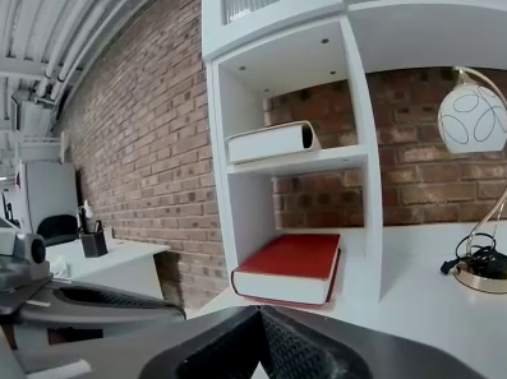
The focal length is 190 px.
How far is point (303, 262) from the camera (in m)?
0.343
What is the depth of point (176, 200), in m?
0.891
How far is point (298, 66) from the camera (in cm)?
39.0
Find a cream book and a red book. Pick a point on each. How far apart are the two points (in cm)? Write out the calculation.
Cream book: at (273, 142), depth ≈ 30.9 cm
Red book: at (294, 263), depth ≈ 34.0 cm
Offset across the image ≈ 21.3 cm
Depth offset = 34.0 - 30.9 = 3.1 cm
Distance = sqrt(offset across the image^2 + depth offset^2) = sqrt(21.3^2 + 3.1^2) = 21.5 cm
